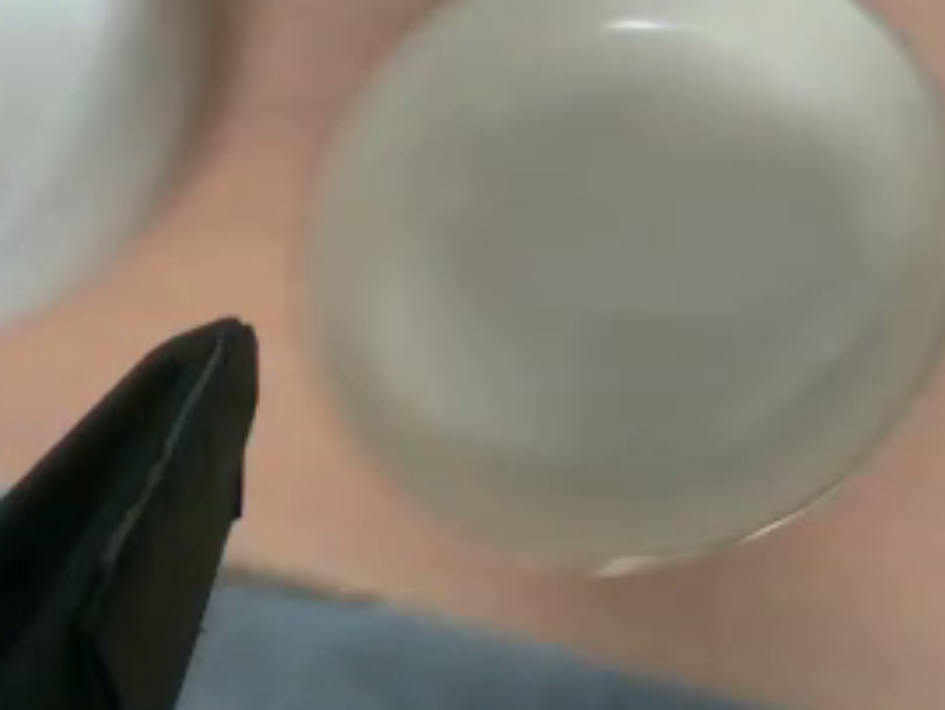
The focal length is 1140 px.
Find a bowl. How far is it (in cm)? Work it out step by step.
Pixel: (638, 257)
Endpoints: (400, 484), (870, 14)
Apparent size = √((870 - 400)² + (484 - 14)²) = 665 px
True size ≈ 15.5 cm
Distance = focal length × true size / apparent size = 1140 × 15.5 / 665 = 26.6 cm
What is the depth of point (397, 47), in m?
0.31
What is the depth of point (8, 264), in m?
0.26
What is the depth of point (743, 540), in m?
0.24
